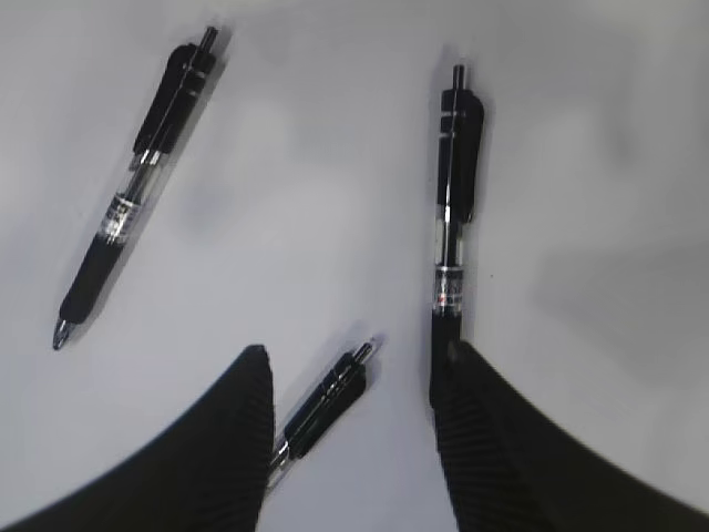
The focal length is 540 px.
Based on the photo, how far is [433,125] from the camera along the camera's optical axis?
0.690ft

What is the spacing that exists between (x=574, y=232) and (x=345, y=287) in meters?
0.092

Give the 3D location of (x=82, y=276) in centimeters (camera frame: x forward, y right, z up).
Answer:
(22.4, -11.2, -1.3)

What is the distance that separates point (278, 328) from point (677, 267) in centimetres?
15.8

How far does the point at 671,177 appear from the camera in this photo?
8.04 inches

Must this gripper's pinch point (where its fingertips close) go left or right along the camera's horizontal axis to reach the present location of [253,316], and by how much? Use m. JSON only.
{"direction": "left", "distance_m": 0.043}

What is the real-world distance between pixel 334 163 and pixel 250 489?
0.462 feet

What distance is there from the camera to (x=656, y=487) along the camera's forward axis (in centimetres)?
22.1

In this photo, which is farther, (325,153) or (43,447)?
(43,447)

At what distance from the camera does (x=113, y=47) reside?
21.9 cm

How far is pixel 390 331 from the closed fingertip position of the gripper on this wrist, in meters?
0.104

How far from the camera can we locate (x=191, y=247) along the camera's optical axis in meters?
0.228

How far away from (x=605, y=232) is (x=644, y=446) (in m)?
0.088

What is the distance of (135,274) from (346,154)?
0.103 meters

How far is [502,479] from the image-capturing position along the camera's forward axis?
77 millimetres

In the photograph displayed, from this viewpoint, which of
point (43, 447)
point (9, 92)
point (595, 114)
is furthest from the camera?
point (43, 447)

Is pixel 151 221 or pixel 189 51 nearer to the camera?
pixel 189 51

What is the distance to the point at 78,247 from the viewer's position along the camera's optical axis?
0.233m

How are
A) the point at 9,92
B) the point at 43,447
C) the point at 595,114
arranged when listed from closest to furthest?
1. the point at 595,114
2. the point at 9,92
3. the point at 43,447

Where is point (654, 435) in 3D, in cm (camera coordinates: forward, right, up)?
(21.8, 11.8, -7.6)

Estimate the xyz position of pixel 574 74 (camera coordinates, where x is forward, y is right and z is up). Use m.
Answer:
(0.203, 0.080, 0.063)

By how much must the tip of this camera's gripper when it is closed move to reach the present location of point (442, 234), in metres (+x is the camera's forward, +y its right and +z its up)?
(0.089, 0.034, 0.029)

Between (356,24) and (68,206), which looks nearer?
(356,24)

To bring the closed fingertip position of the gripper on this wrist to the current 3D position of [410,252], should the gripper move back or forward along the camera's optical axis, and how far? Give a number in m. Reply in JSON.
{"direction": "forward", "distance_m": 0.097}

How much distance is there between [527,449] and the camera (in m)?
0.077

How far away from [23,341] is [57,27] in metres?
0.135

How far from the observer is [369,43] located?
0.208 meters
